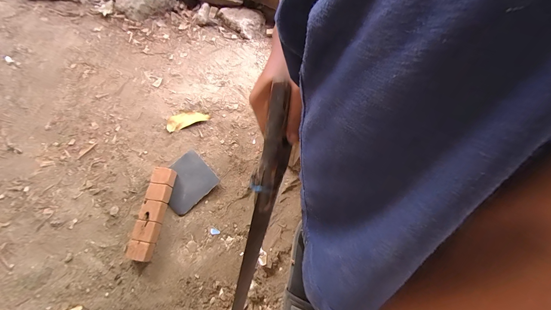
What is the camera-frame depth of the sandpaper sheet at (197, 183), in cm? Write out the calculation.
Opposite edges: (169, 205), (210, 168)
Physical span across the view ≈ 12.6 cm
Apparent span = √((210 − 169)² + (205 − 168)²) = 55 px
Focal length ≈ 250 px
Depth = focal length × physical span / apparent span = 250 × 12.6 / 55 = 57.3 cm
